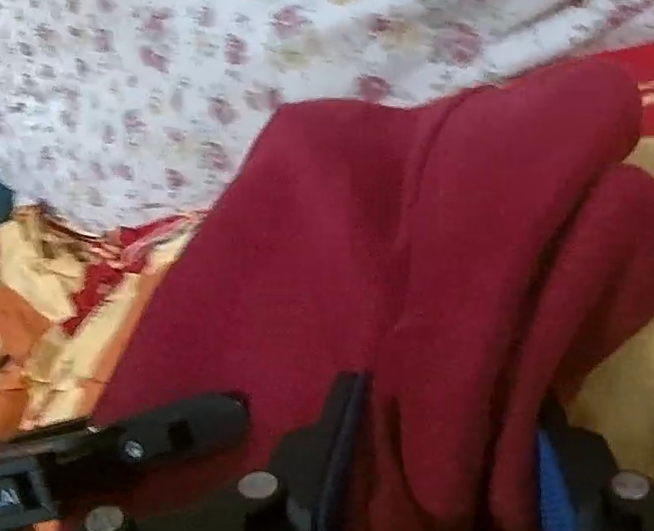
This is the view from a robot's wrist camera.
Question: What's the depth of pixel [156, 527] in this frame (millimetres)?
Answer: 77 millimetres

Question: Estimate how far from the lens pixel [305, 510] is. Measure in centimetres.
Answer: 7.7 centimetres

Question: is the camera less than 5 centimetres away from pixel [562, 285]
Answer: nope

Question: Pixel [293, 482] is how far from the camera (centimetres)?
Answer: 8.4 centimetres

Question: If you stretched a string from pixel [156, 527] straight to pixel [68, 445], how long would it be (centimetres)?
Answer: 7.7 centimetres

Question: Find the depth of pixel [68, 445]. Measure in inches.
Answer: 5.3 inches

